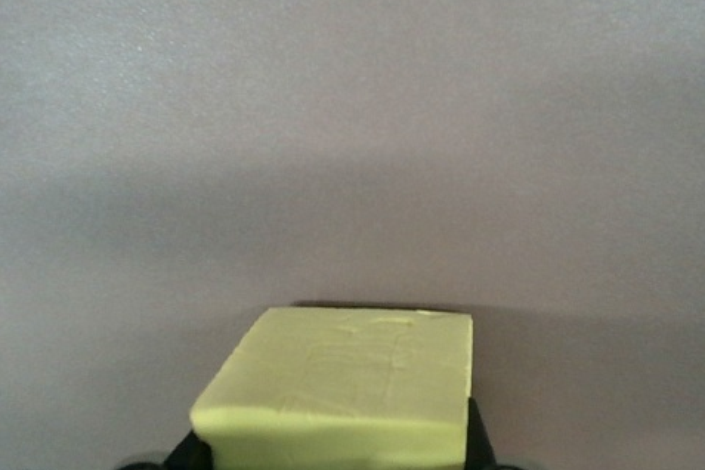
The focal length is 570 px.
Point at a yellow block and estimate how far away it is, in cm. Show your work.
Position in the image: (333, 414)
Endpoints: (206, 440), (464, 440)
Span in the image = 464 − 206 = 258 px
Real span ≈ 5.8 cm
Distance = focal length × real span / span in the image = 570 × 5.8 / 258 = 12.8 cm
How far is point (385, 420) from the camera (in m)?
0.120
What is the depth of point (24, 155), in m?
0.184
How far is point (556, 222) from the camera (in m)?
0.164
